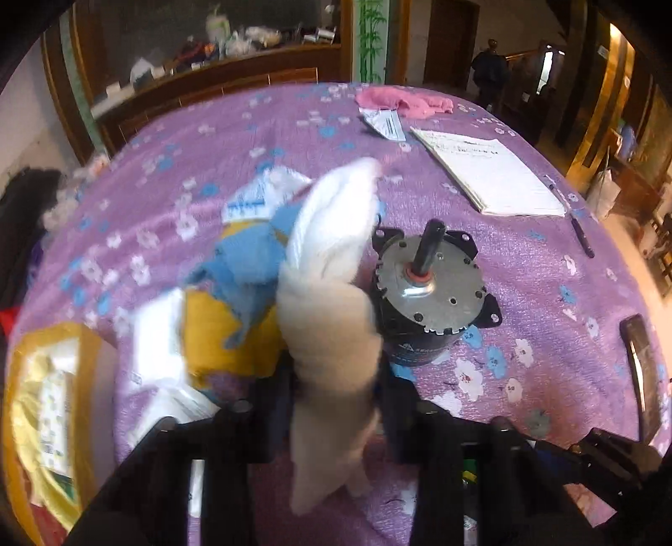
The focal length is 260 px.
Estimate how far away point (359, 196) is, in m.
0.113
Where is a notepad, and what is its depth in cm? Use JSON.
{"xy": [492, 177], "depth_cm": 25.9}
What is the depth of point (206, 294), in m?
0.139
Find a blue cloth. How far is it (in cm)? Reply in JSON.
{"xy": [248, 265], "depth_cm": 10.2}
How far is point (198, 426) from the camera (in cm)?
7.0
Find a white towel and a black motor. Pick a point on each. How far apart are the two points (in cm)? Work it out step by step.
White towel: at (332, 303), depth ≈ 10.3 cm
Black motor: at (429, 294), depth ≈ 11.2 cm
Offset in the image plane ≈ 4.4 cm
Depth offset = 11.2 - 10.3 = 0.9 cm
Distance = sqrt(offset in the image plane^2 + depth offset^2) = sqrt(4.4^2 + 0.9^2) = 4.5 cm
